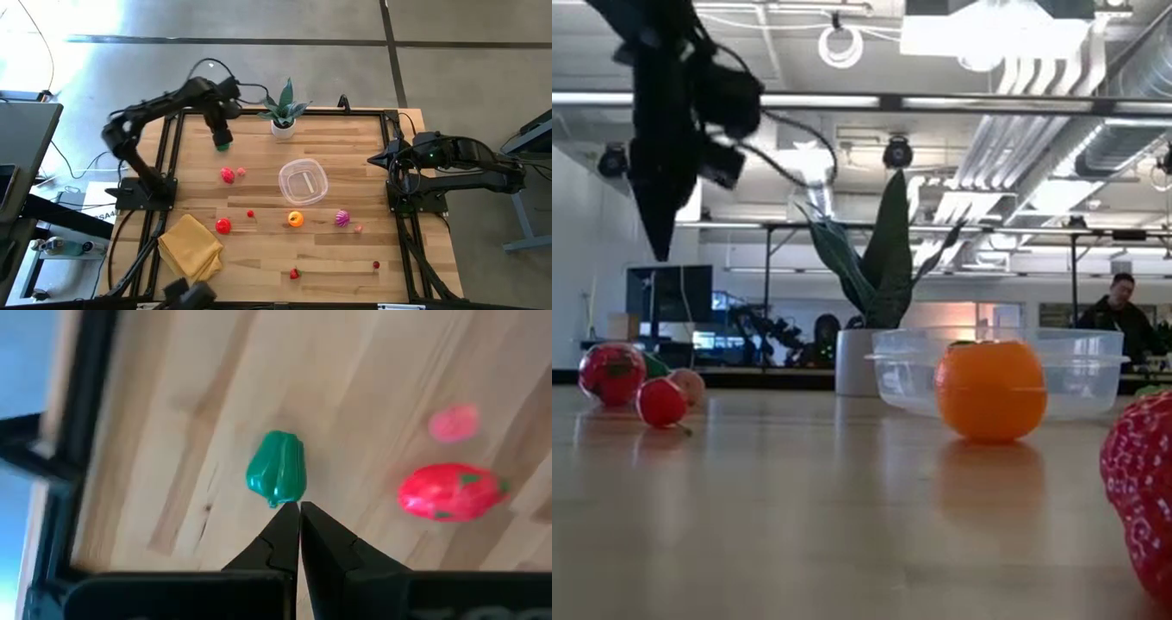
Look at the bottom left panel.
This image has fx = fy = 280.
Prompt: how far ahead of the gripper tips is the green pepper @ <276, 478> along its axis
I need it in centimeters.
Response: 9.4 cm

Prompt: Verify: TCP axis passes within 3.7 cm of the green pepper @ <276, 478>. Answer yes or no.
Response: Yes

